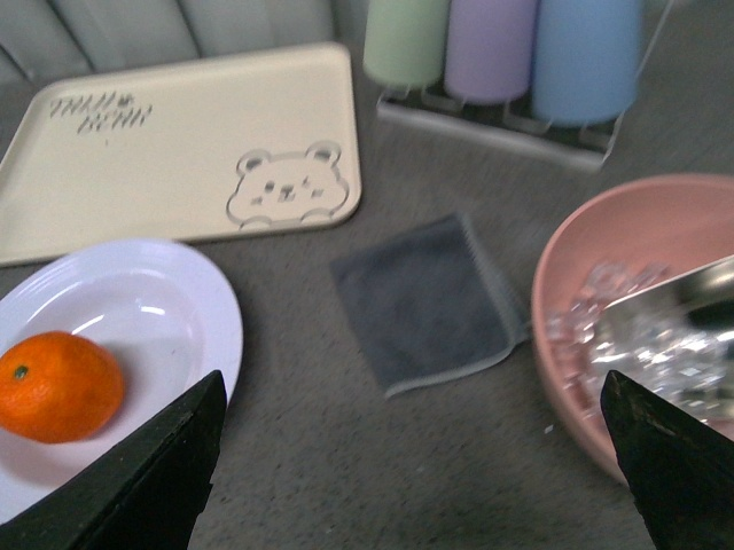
(1) so is the pink bowl at x=590, y=243 within 52 cm of the fingertips in a straight line or what? Answer in JSON.
Solution: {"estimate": true}
(2) Quick one: in the image, is the pink bowl at x=590, y=243 right of the plate at x=190, y=315 or left of it? Answer in JSON.
Solution: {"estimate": "right"}
